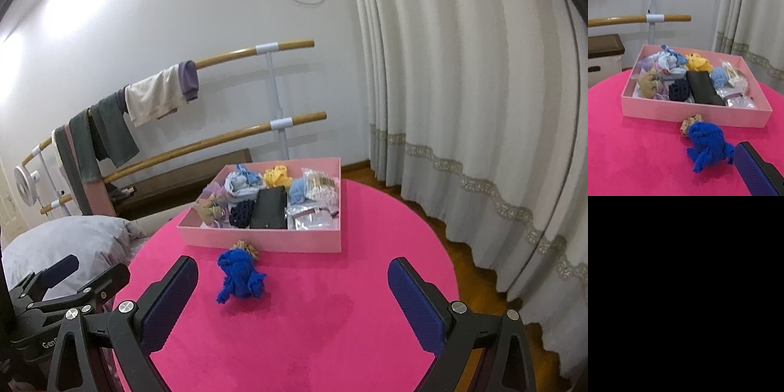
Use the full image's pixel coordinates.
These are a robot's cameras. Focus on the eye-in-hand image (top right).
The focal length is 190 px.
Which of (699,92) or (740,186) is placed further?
(699,92)

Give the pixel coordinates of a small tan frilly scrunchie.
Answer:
(692, 121)

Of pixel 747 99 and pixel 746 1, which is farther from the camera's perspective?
pixel 746 1

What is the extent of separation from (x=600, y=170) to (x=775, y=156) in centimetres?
32.2

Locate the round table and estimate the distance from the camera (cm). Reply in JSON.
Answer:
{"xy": [624, 193], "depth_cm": 24.5}

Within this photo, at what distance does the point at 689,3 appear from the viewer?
1353 millimetres

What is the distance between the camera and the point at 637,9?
1.26 metres

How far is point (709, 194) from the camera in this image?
0.26 m

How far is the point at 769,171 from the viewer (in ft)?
0.26

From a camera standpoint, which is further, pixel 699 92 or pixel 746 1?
pixel 746 1

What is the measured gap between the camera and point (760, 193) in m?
0.08

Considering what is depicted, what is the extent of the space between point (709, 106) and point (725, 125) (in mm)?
64

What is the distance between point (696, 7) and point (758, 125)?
1256 mm

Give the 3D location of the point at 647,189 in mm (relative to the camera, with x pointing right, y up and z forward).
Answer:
(-52, -138, 258)

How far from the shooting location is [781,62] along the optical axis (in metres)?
1.33

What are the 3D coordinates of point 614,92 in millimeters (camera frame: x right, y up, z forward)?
(-164, 12, 417)

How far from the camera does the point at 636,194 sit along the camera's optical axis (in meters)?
0.25

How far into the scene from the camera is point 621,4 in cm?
119.3

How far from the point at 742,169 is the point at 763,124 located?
330 millimetres
